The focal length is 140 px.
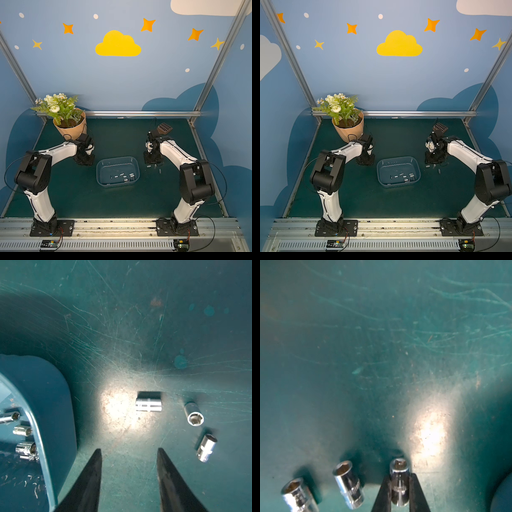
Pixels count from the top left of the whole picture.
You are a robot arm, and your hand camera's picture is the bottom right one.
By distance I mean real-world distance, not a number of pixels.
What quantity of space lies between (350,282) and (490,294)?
6.8cm

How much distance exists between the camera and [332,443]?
0.09 meters

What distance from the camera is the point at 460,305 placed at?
6.8 centimetres

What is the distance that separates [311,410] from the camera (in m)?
0.08

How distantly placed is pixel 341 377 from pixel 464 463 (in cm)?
9.7

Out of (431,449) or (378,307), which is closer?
(378,307)

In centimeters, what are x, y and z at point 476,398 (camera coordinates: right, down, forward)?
(5.5, 0.7, 8.1)

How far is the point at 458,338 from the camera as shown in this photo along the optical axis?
0.07 metres

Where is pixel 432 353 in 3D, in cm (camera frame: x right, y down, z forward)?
(2.5, -1.6, 7.4)

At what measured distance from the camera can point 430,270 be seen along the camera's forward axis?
6.5 cm

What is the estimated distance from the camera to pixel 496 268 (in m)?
0.06

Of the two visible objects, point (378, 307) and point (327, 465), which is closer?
point (378, 307)

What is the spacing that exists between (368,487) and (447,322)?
10.7cm

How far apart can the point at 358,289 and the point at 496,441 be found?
119 millimetres

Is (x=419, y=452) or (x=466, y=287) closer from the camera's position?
(x=466, y=287)

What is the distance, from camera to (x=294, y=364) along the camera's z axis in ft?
0.24

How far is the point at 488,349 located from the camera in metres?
0.07
